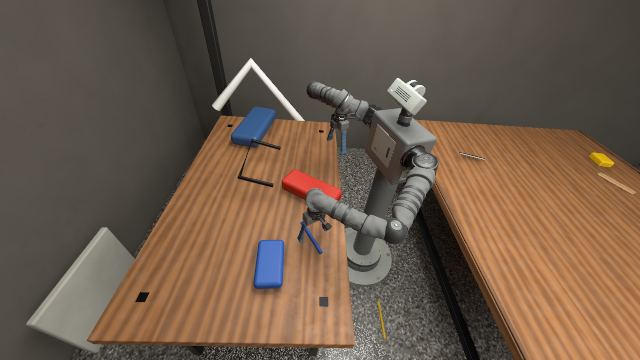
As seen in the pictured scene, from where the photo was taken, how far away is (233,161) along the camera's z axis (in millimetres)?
1600

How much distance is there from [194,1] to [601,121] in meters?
4.776

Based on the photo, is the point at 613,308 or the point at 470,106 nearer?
the point at 613,308

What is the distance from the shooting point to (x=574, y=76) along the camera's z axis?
264.2cm

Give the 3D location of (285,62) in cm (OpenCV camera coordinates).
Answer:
(-36.0, -122.4, 253.4)

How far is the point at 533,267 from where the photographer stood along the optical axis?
119.0 centimetres

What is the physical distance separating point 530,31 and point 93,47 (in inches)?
141.42

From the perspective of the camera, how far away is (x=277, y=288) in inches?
40.39

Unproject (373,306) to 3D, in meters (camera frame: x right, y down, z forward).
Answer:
(0.399, 0.944, 1.816)

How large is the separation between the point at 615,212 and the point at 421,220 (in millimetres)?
1123

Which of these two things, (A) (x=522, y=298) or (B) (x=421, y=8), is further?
(B) (x=421, y=8)

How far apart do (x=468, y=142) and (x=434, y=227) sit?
0.882 meters

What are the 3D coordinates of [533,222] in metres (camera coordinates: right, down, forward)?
(1.234, 0.246, 1.405)

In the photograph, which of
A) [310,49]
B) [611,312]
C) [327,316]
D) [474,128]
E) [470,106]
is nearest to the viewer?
[327,316]

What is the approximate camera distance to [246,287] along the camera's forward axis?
3.345 feet

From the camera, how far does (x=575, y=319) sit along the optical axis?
1.024 metres

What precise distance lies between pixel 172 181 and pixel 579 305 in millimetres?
3042

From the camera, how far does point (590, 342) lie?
0.964 meters

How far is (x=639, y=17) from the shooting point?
227.2cm

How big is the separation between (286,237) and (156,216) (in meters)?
1.690

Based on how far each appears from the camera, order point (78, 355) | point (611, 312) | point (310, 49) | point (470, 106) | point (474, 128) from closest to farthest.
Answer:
point (611, 312) < point (78, 355) < point (474, 128) < point (310, 49) < point (470, 106)

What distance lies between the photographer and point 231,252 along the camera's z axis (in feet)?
3.706

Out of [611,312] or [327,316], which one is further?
[611,312]
